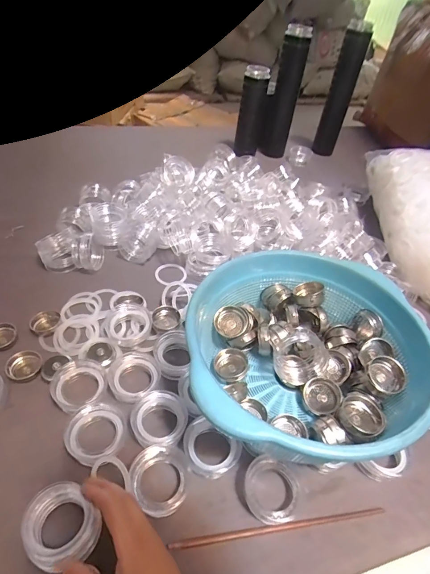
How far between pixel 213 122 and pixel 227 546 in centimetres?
228.2

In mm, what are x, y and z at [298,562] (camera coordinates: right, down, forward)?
(88, 288, 369)

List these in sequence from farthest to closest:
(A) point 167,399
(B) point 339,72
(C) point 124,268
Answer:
(B) point 339,72 > (C) point 124,268 > (A) point 167,399

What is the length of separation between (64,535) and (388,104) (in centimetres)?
137.0

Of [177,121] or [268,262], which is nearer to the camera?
[268,262]

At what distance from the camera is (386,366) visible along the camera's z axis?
441 mm

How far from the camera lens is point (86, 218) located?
2.222 ft

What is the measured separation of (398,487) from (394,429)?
115 mm

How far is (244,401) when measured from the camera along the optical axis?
43.5cm

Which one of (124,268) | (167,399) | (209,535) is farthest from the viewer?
(124,268)

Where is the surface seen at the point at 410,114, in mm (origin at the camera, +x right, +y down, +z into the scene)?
(587, -519, 1058)

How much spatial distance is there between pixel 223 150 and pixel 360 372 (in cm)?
66.4

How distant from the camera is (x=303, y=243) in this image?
2.302 feet

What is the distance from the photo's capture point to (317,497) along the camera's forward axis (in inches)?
16.38

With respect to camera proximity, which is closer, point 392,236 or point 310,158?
point 392,236

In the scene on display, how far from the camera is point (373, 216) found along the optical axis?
859 mm

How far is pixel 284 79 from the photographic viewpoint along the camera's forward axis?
0.955 m

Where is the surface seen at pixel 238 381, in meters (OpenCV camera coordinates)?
(0.031, 0.124, 0.459)

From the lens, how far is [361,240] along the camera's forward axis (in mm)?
689

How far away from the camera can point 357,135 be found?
1.225 m

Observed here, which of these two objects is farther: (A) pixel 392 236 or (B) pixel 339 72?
(B) pixel 339 72

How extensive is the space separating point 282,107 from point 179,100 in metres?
1.760

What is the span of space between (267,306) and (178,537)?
30.6 cm
